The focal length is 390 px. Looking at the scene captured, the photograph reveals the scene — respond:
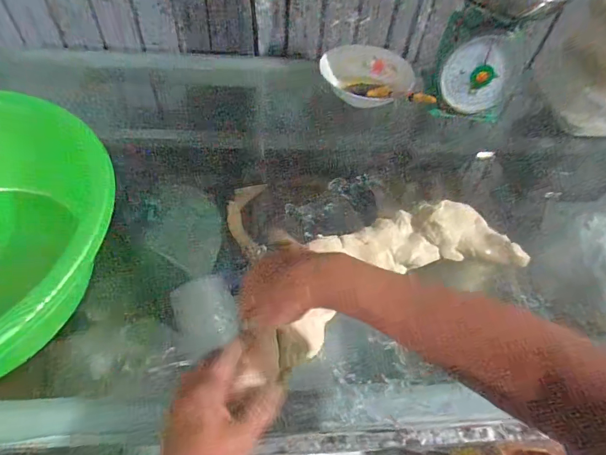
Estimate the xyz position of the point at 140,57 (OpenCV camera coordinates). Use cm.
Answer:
(-40.2, -42.0, 95.3)

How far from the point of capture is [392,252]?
482 mm

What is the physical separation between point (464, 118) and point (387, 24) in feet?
1.238

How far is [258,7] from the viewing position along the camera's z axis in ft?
2.677

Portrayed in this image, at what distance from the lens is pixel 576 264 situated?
100.6 cm

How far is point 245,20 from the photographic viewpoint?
82.8cm

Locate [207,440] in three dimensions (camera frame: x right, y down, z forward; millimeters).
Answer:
(-73, 163, 296)

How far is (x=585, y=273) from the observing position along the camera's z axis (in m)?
0.993

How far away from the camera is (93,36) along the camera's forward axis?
3.000ft

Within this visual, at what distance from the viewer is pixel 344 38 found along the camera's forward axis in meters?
0.965

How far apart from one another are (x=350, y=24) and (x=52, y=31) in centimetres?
70.1

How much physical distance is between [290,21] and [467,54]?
0.464 meters

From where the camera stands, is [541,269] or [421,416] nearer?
[421,416]

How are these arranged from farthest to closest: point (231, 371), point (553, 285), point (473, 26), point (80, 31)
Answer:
point (553, 285), point (80, 31), point (473, 26), point (231, 371)

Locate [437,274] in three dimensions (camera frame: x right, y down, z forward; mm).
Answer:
(182, 64, 523)

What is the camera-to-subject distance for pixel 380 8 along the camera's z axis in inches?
36.51

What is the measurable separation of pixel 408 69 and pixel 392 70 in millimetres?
30

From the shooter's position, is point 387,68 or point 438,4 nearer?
point 387,68

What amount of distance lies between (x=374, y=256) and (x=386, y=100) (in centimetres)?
31.2

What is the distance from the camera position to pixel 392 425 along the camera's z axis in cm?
40.2

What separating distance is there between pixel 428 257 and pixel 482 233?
97 millimetres

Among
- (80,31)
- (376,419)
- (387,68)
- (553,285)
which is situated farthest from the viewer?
(553,285)

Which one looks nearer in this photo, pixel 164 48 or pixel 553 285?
pixel 164 48
